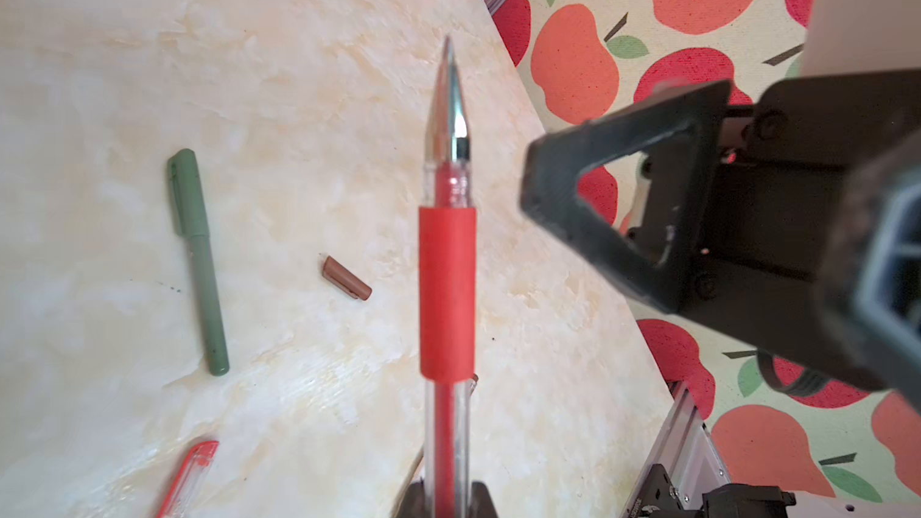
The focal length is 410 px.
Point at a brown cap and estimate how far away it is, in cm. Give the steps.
Pixel: (338, 274)
Opposite edges: (323, 264), (368, 298)
Size in pixels = √((368 - 323)² + (298 - 264)²) = 56 px
Physical size ≈ 4.1 cm
Distance = focal length · physical size / size in pixels = 410 · 4.1 / 56 = 30.0 cm
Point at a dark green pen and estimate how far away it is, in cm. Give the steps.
Pixel: (183, 165)
Opposite edges: (179, 151), (219, 375)
Size in pixels = √((219 - 179)² + (375 - 151)²) = 228 px
Physical size ≈ 13.6 cm
Distance = focal length · physical size / size in pixels = 410 · 13.6 / 228 = 24.5 cm
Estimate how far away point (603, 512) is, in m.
0.43
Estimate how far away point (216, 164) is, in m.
0.29
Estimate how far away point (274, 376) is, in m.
0.26
